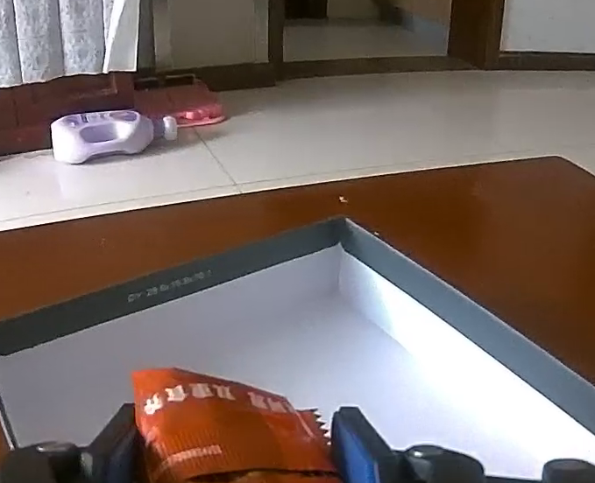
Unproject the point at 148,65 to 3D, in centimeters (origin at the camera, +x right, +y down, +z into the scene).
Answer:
(-52.0, -63.0, 223.5)

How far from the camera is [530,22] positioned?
9.792ft

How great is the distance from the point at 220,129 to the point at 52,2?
662 millimetres

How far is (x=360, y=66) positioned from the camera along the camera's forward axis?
279.7 centimetres

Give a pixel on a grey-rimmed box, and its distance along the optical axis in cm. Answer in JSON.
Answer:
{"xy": [471, 320], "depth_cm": 27.1}

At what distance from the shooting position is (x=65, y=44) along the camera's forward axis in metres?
1.71

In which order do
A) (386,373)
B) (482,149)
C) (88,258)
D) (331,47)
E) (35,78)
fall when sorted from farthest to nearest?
1. (331,47)
2. (482,149)
3. (35,78)
4. (88,258)
5. (386,373)

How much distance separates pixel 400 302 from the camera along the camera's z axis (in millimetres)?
307

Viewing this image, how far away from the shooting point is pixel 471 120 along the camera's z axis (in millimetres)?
2280

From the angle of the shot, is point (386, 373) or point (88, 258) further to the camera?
point (88, 258)

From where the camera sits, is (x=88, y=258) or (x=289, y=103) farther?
(x=289, y=103)

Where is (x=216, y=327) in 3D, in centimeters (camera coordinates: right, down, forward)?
(-3.7, 4.0, 30.1)

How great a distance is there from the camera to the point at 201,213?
16.63 inches

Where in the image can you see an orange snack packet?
[226,425]

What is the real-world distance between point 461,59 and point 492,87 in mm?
520

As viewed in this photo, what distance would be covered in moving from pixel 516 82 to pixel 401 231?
8.797ft

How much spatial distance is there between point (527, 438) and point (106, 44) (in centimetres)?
174.1

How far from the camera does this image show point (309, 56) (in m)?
2.89

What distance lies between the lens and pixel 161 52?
228.2 cm
